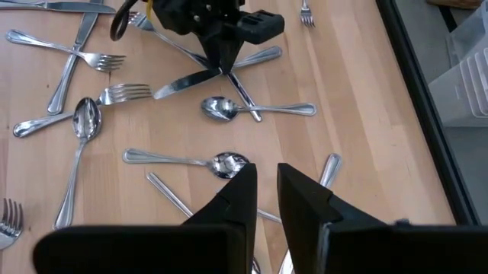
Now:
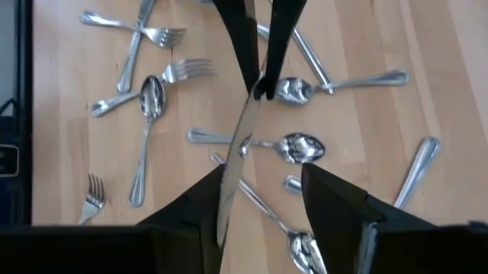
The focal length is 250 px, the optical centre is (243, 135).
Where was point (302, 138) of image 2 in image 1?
[230, 156]
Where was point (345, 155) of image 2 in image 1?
[269, 171]
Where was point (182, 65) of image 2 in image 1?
[120, 88]
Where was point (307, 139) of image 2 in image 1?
[234, 157]
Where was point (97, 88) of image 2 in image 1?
[23, 109]
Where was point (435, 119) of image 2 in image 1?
[337, 140]
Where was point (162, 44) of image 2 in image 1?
[99, 68]
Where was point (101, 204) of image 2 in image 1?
[17, 232]
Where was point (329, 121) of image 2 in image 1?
[255, 141]
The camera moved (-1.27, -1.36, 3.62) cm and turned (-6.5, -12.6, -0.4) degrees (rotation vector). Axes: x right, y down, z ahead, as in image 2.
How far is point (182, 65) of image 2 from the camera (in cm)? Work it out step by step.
In image 1: (120, 88)
Lens distortion: small
Corrected for the turn = (120, 88) rotated by (6.5, 12.6, 0.4) degrees = (181, 62)
Disparity in y = 62 - 65 = -3 px, too small to triangulate
Depth ~ 34.3 cm
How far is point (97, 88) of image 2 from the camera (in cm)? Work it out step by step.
In image 1: (23, 109)
Lens distortion: small
Corrected for the turn = (23, 109) rotated by (6.5, 12.6, 0.4) degrees = (103, 85)
Disparity in x = 103 - 97 = 6 px, too small to triangulate
Depth ~ 37.0 cm
